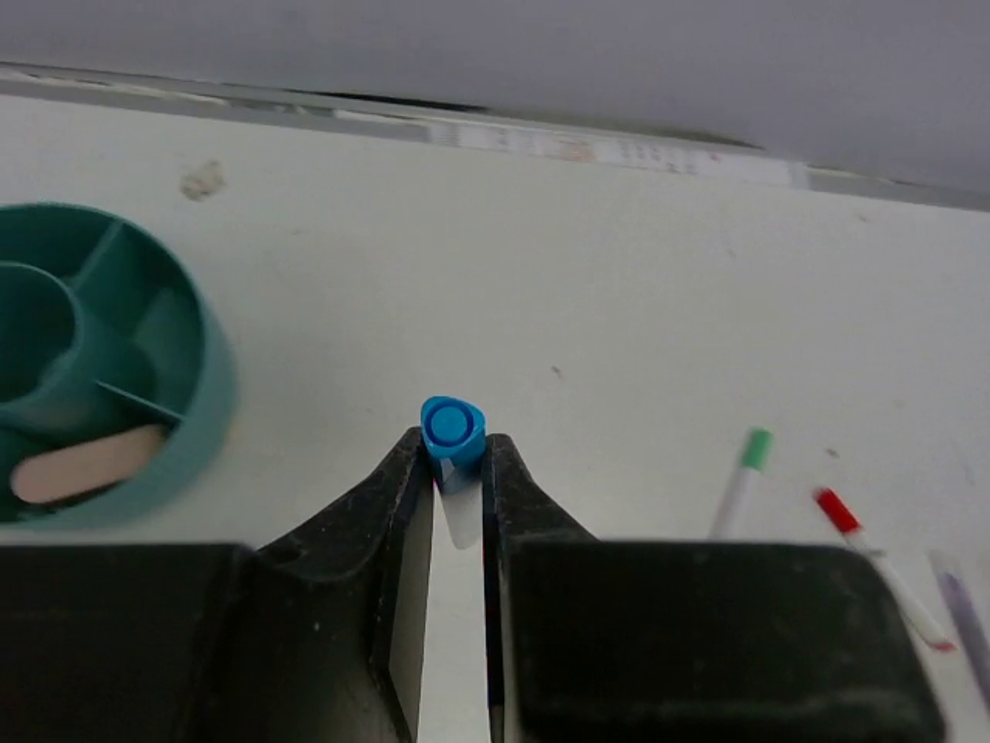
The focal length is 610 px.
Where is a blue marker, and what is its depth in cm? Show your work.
Position in the image: (452, 421)
Endpoints: (426, 444), (484, 444)
Apparent span = 484 − 426 = 58 px
Physical span ≈ 1.3 cm
Distance = focal length × physical span / apparent span = 610 × 1.3 / 58 = 13.7 cm
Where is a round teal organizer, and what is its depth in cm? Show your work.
Position in the image: (112, 339)
Endpoints: (117, 219), (117, 516)
Apparent span = 516 − 219 = 297 px
Physical span ≈ 13.8 cm
Distance = focal length × physical span / apparent span = 610 × 13.8 / 297 = 28.3 cm
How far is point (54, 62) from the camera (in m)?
0.422
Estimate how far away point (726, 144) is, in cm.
50.7
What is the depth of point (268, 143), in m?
0.418
